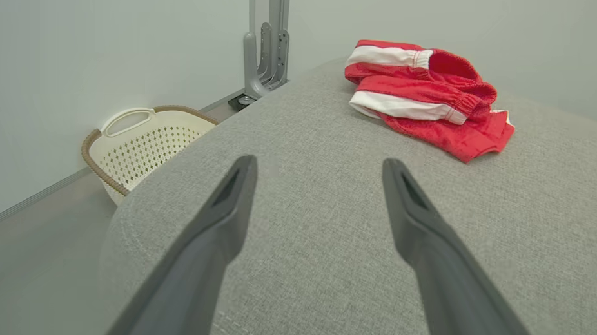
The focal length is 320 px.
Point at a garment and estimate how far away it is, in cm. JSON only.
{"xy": [423, 91], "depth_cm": 30.3}
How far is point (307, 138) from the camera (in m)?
0.308
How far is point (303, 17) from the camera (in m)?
0.854
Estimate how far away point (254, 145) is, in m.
0.301
